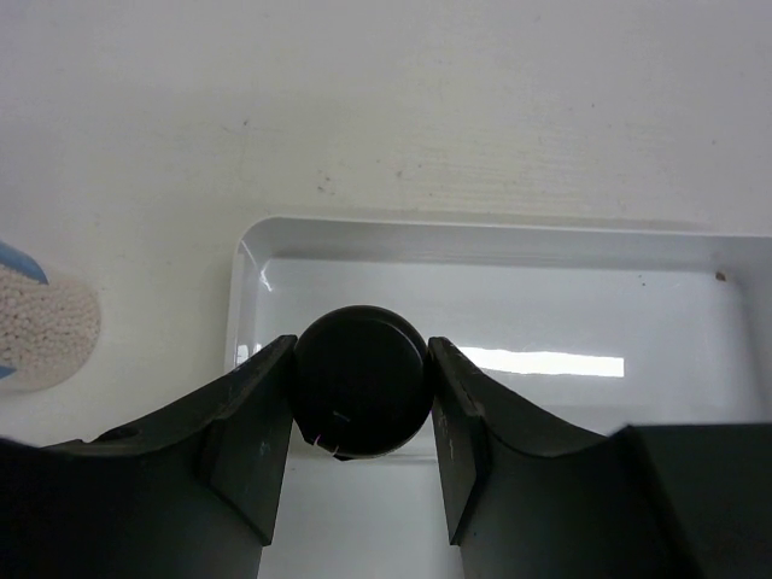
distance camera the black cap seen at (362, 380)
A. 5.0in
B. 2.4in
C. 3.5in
A.
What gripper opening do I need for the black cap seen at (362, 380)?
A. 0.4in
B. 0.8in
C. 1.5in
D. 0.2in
C.
